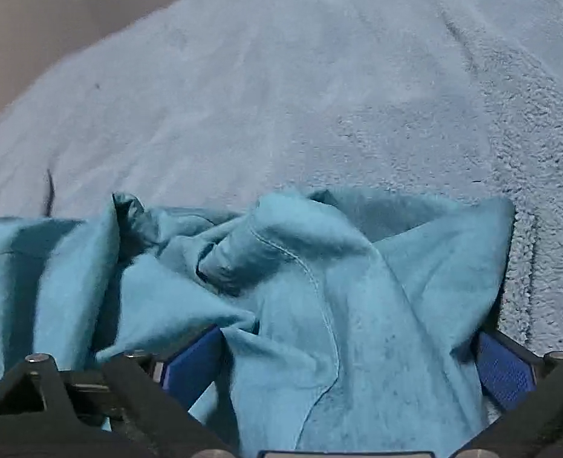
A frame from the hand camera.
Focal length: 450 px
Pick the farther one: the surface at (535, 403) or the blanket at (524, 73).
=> blanket at (524, 73)
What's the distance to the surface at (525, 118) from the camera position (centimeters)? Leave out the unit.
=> 18.5
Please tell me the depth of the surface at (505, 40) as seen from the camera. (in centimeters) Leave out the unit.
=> 23.0
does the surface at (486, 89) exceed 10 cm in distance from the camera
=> Yes.
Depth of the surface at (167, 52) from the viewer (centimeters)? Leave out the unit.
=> 58.6
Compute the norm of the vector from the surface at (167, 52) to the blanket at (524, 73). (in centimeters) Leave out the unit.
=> 50.8
